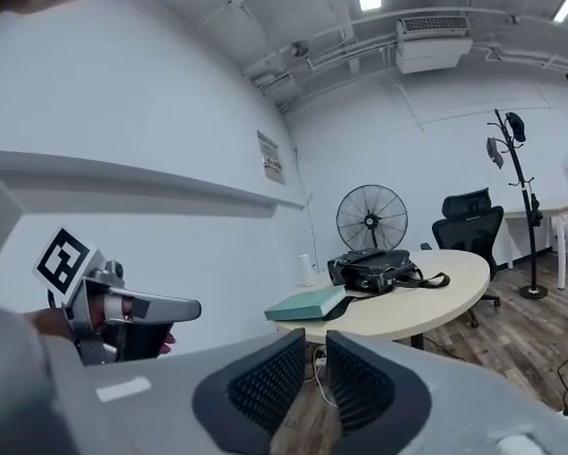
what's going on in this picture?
a gripper camera view of a white-walled room with a round table holding a bag and a teal box or book, plus a fan, an office chair and a coat stand behind it, and a hand holding another gripper on the left.

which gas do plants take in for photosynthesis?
carbon dioxide

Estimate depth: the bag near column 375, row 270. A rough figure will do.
About 0.5m.

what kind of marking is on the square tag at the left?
a black and white blocky marker pattern

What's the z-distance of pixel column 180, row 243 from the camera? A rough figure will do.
About 1.0m.

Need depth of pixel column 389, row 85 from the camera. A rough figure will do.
About 1.9m.

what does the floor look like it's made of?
wood or wood-look planks

